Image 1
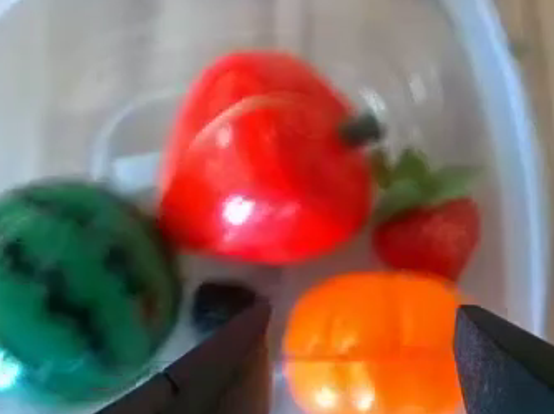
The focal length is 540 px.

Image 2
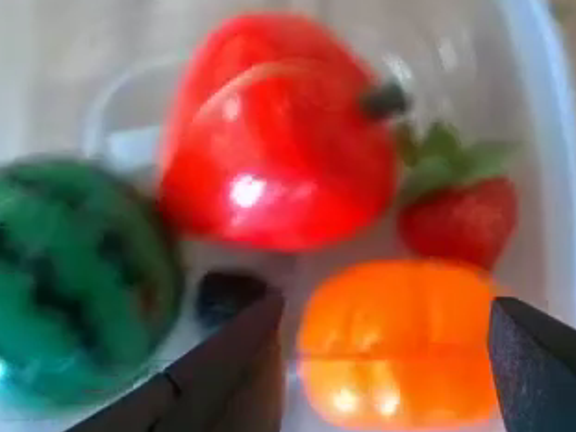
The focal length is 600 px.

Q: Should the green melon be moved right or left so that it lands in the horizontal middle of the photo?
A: right
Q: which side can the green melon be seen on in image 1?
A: left
